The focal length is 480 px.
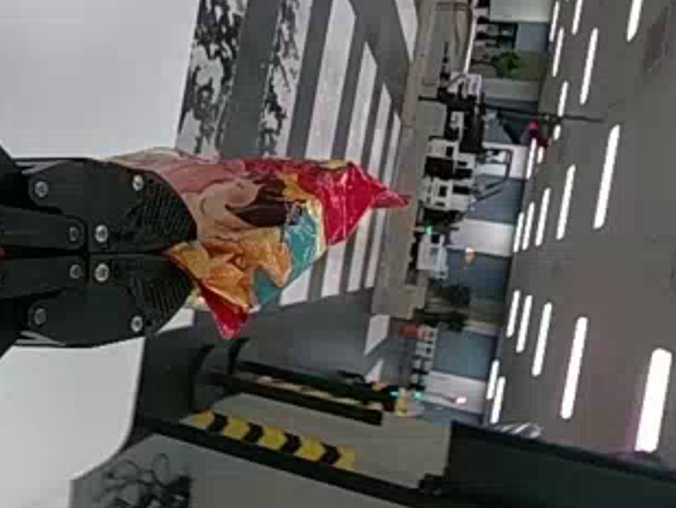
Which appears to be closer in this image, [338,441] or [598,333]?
[338,441]

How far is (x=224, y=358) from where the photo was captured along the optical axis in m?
2.408

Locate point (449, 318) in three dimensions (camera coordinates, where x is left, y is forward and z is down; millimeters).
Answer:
(-3136, 13351, 1814)

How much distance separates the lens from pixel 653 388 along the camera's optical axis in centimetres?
355.1

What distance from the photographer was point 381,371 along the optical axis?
8810 mm

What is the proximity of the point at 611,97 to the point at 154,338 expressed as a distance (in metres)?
6.601

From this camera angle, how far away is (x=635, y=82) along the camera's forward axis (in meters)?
5.422

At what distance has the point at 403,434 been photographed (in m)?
2.556

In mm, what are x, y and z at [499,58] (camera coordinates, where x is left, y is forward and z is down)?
(-4352, 12625, -5278)

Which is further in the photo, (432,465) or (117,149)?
(432,465)

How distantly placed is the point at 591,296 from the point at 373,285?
2660mm

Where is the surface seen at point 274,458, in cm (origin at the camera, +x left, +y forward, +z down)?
(18.7, 140.7, 60.4)

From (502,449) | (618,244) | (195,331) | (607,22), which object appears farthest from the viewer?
(607,22)

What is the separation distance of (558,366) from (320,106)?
5307 mm

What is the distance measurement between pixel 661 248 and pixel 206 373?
3736 mm

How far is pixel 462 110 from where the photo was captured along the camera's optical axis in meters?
8.570

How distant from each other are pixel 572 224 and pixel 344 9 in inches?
214.95

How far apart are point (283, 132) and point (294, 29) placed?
1.865 feet

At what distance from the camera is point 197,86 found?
1887 millimetres

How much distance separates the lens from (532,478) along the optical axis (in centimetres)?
131.7

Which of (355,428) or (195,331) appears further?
(355,428)

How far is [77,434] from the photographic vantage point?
1.702 feet

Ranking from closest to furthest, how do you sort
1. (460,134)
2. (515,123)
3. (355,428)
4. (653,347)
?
(355,428) → (653,347) → (515,123) → (460,134)
